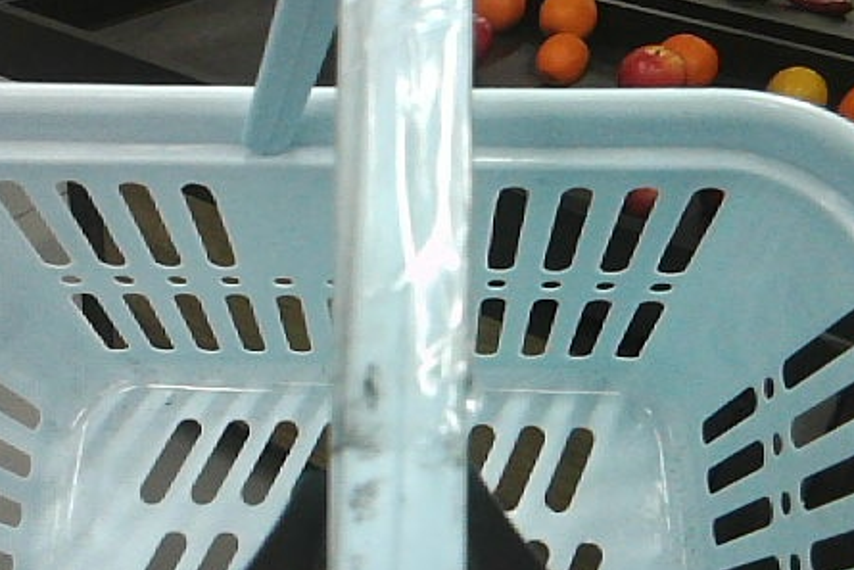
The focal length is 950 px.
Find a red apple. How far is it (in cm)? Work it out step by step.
Position in the image: (653, 66)
Edges: (620, 66), (684, 66)
Apparent span = 684 − 620 = 64 px
Actual span ≈ 8.5 cm
Distance from the camera = focal length × actual span / apparent span = 950 × 8.5 / 64 = 126.2 cm
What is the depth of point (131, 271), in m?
0.302
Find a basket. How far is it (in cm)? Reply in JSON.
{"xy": [661, 114], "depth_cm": 22.4}
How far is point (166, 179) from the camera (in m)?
0.246
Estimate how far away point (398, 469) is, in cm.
9.4
